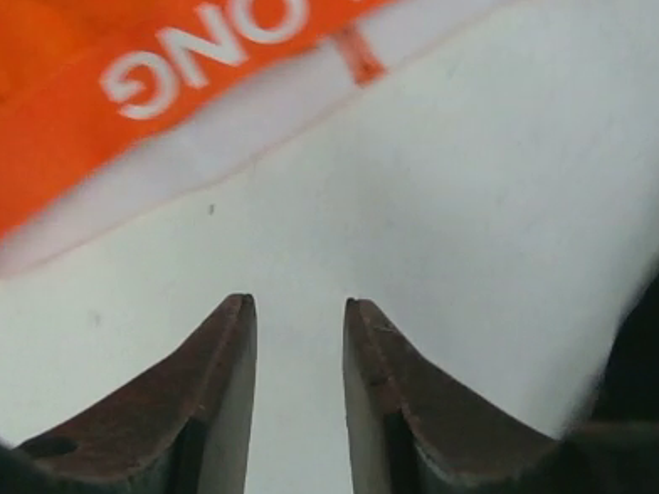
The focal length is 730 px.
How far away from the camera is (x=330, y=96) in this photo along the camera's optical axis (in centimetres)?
22.4

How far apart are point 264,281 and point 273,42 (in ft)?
0.257

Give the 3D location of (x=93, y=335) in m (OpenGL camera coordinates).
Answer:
(-0.081, -0.030, -0.247)

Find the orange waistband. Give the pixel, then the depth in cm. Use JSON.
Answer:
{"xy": [276, 7], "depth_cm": 21.0}

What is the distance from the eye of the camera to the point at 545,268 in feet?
0.824

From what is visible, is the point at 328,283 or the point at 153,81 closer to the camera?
the point at 153,81

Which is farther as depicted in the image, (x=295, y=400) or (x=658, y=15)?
(x=295, y=400)

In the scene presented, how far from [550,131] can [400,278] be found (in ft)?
0.223

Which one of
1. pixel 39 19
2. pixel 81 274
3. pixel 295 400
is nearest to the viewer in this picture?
pixel 39 19

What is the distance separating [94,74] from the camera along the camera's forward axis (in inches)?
8.30

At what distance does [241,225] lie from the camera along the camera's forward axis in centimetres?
23.7

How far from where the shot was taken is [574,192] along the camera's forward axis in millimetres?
242

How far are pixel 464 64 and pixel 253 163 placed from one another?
72mm

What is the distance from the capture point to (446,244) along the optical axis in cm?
24.5

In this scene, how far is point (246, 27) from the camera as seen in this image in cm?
21.2

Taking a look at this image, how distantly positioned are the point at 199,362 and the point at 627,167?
18.3 cm

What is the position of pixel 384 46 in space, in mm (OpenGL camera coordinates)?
(16, 61, -220)

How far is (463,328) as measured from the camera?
0.258m
